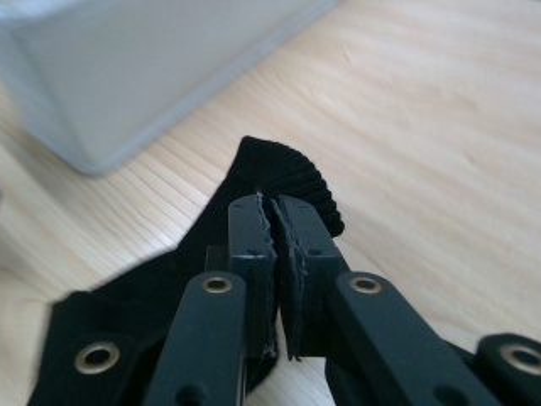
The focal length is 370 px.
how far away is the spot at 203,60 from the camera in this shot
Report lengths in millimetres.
256 mm
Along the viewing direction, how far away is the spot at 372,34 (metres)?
0.328 m
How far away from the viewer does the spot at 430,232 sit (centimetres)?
19.7 cm
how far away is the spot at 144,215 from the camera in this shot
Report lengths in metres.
0.207 m
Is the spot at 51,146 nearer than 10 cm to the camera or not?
No
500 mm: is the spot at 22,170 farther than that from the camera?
No
